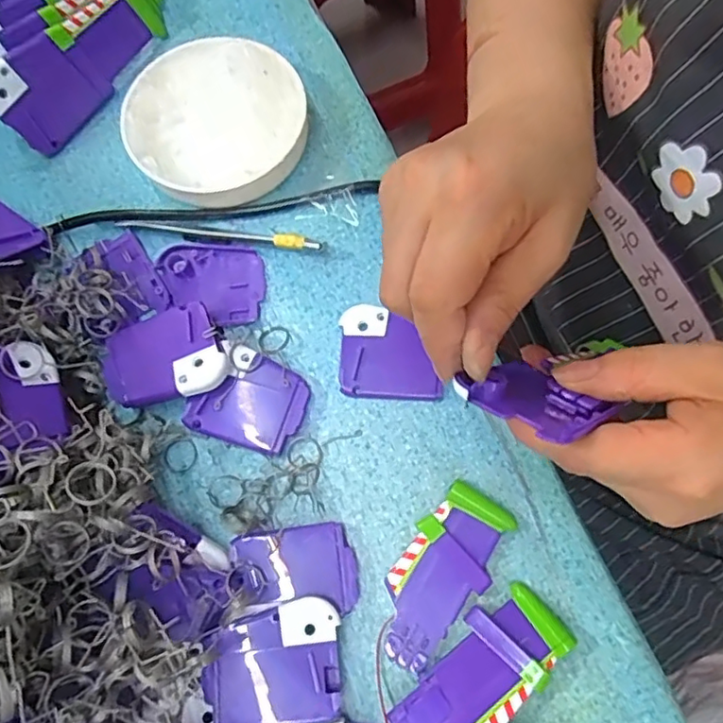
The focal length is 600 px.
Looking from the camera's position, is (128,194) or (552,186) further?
(128,194)

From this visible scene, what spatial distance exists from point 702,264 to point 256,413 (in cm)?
22.7

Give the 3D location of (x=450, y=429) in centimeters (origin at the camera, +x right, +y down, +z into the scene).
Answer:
(4.8, 3.7, 32.1)

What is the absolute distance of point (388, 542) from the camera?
30.6cm

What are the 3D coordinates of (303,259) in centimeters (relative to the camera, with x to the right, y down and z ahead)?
(-3.4, -6.0, 35.4)

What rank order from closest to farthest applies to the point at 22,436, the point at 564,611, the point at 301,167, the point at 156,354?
the point at 22,436, the point at 564,611, the point at 156,354, the point at 301,167

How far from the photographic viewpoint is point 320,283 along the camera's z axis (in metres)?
0.349

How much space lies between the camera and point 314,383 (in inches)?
13.17

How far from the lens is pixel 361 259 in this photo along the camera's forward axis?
1.156 feet

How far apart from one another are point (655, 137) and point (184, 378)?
0.816 feet

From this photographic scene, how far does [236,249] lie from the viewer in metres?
0.354

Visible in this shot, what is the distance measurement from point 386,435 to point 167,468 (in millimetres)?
120

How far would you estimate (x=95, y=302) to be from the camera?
0.322 m

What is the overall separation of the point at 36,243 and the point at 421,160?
0.801 ft

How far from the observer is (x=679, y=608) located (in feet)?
1.391

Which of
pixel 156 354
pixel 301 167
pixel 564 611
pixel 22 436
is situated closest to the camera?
pixel 22 436

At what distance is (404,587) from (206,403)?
14.0 centimetres

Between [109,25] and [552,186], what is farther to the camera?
[109,25]

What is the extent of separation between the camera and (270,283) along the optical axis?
350 millimetres

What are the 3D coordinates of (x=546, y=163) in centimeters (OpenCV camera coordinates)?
(6.7, -7.2, 21.6)

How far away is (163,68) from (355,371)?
0.223 meters

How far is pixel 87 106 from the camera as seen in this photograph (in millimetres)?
387
